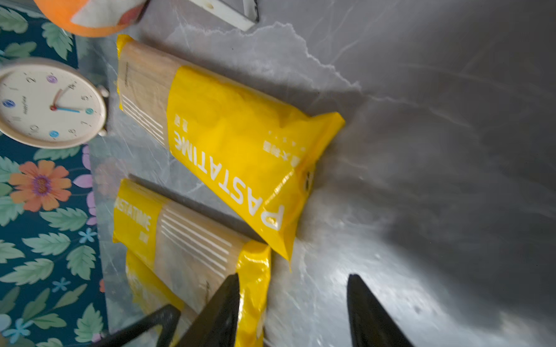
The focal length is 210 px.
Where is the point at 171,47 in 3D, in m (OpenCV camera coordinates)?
(-0.116, -0.130, 0.234)

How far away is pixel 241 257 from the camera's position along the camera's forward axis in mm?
160

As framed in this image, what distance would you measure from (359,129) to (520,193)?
0.225 ft

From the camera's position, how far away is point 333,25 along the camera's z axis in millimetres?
117

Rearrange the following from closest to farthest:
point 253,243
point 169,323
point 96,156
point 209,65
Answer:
point 169,323 < point 253,243 < point 209,65 < point 96,156

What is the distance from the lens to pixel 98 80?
0.414 metres

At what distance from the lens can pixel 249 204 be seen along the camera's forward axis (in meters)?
0.138

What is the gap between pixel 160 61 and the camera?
20.6 centimetres

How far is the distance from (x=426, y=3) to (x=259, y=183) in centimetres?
11.7

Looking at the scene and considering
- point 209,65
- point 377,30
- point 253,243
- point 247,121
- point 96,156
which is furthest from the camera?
point 96,156

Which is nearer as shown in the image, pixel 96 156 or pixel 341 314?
pixel 341 314

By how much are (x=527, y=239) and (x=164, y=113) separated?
0.809 feet

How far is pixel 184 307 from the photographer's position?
8.3cm

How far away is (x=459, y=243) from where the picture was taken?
0.091 m

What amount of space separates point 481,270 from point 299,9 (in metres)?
0.162

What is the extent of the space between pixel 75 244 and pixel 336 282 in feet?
2.197

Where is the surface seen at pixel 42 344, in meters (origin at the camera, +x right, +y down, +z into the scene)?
(-0.501, 0.340, 0.507)

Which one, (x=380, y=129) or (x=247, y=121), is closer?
(x=380, y=129)

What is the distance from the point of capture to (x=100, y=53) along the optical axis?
0.391 meters

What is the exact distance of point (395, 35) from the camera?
0.098 metres

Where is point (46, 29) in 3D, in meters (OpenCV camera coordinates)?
(-0.544, -0.318, 0.523)

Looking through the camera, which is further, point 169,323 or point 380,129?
point 380,129

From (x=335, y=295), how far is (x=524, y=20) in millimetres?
152
